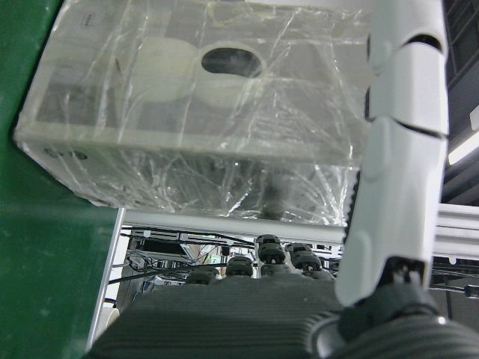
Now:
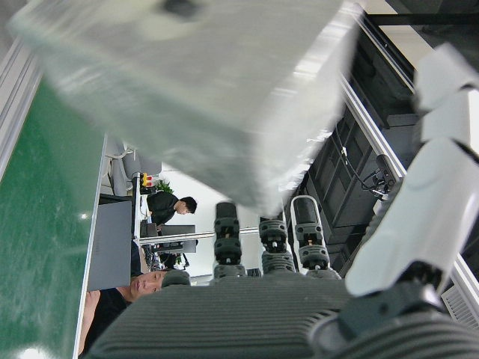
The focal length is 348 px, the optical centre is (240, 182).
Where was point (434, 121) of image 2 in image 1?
moved
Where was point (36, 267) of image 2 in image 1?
out of view
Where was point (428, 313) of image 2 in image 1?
on the gripper
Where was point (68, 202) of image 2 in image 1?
out of view
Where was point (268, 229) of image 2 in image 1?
moved
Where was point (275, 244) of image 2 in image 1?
moved
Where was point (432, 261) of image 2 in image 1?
on the gripper
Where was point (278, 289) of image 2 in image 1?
on the gripper
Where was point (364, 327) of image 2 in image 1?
on the gripper
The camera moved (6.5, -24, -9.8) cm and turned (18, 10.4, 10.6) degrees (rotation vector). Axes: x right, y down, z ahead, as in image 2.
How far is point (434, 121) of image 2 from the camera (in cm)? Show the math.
Same point in image 1: it moved, so can't triangulate
Depth by eye ≈ 8.2 cm
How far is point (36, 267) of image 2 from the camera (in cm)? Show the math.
Same point in image 1: out of view, so can't triangulate
Depth by eye ≈ 35.4 cm
